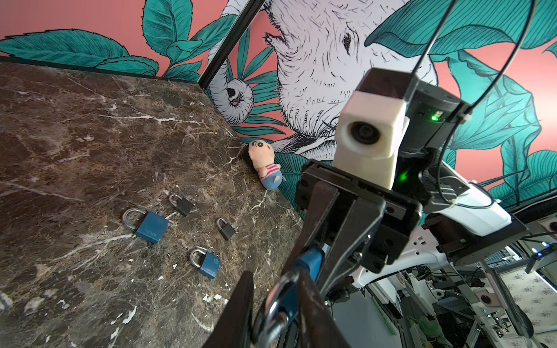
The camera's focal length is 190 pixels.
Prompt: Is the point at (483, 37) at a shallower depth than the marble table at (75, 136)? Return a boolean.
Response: false

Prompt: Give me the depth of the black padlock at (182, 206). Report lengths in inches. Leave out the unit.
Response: 16.4

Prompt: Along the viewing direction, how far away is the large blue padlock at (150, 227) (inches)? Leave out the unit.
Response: 13.6

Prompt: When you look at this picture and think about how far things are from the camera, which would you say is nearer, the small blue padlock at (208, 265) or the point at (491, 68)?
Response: small blue padlock at (208, 265)

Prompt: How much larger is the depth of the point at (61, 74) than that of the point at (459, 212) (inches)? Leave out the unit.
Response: 4.4

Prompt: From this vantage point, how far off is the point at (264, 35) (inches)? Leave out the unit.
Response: 28.0

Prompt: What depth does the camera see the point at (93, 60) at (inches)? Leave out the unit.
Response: 19.0

